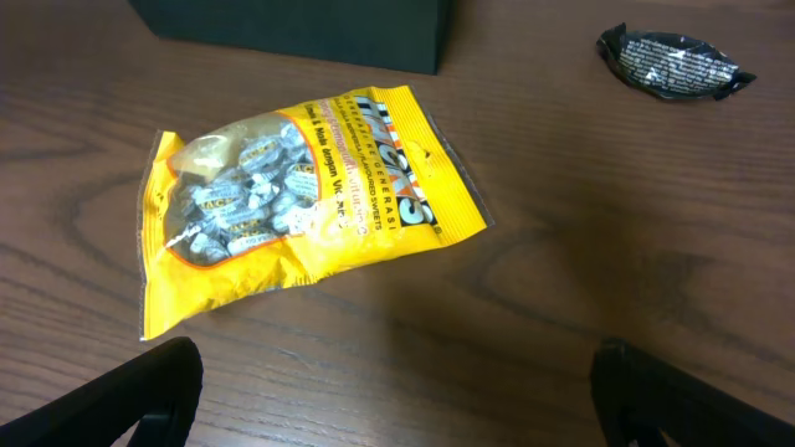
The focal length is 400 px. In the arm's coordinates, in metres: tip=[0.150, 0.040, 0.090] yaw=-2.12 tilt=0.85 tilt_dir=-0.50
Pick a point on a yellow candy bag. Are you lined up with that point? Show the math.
Yellow candy bag: pixel (286, 186)
Where the gripper would land if lowered vertically: (407, 384)
Offset right in the picture ≈ -0.055 m
Offset up in the picture ≈ 0.086 m
Picture right, in the arm's axes = (cos(yaw), sin(yaw)) = (cos(-2.12), sin(-2.12)) = (-0.522, -0.853)
Picture up, in the arm's axes = (-sin(yaw), cos(yaw)) = (0.853, -0.522)
Move = offset right × picture right + offset up × picture up = -0.055 × (-0.522, -0.853) + 0.086 × (0.853, -0.522) = (0.102, 0.002) m
Goal = tip + move = (0.150, 0.040) + (0.102, 0.002) = (0.252, 0.042) m
Distance to move = √(0.102² + 0.002²) = 0.102 m
Lined up (within 0.02 m)? 0.102 ≥ 0.02, so no
